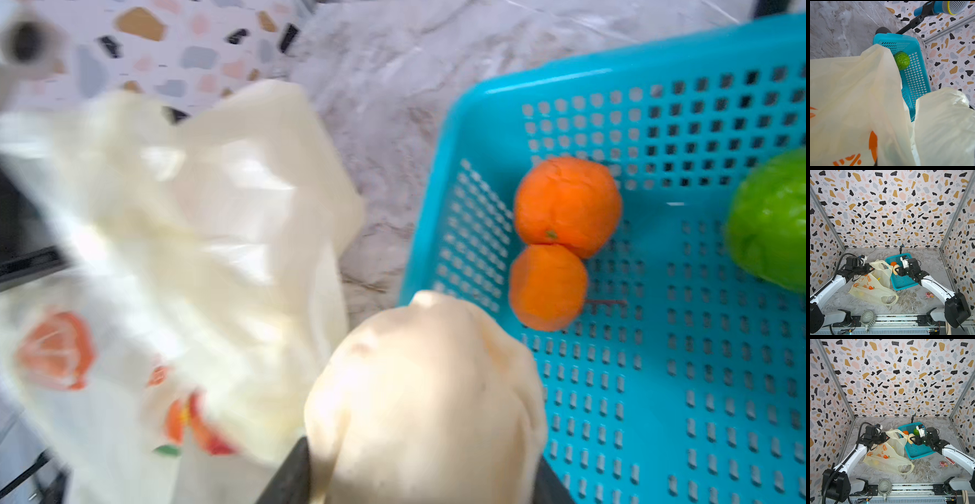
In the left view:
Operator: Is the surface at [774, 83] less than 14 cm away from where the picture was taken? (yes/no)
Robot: No.
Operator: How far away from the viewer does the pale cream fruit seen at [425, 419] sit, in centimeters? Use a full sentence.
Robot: The pale cream fruit seen at [425, 419] is at a depth of 7 cm.
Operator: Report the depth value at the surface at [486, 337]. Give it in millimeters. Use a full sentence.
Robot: From the lens, the surface at [486, 337] is about 87 mm away.
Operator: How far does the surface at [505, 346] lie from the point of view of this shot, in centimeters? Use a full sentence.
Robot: From where the picture was taken, the surface at [505, 346] is about 9 cm away.
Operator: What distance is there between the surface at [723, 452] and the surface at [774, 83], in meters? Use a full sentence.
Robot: distance from the surface at [723, 452] to the surface at [774, 83] is roughly 0.19 m
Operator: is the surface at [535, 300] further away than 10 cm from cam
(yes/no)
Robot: Yes.
